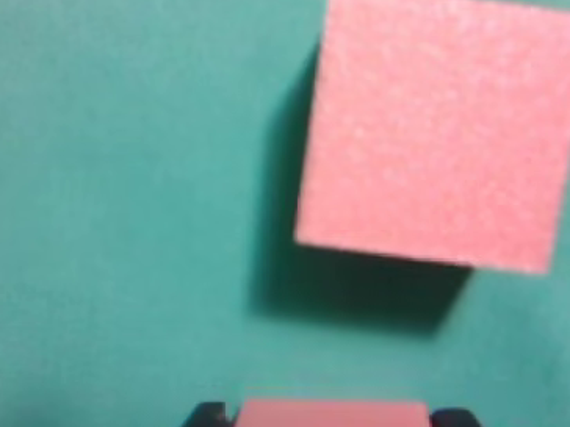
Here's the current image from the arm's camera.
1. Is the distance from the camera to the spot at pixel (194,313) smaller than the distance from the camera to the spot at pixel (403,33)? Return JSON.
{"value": false}
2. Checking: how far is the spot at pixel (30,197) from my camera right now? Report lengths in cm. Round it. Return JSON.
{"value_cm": 12}
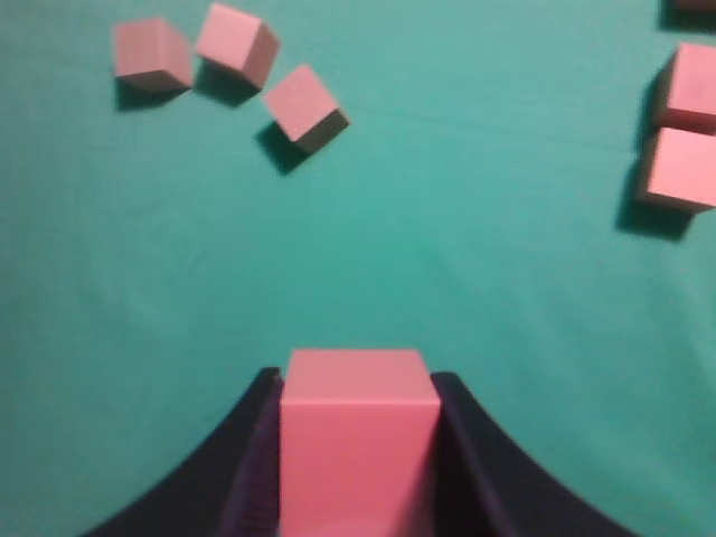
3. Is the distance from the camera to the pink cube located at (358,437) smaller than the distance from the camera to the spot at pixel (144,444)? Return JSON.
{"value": true}
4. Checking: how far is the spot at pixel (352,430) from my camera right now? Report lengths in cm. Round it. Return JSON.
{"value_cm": 10}
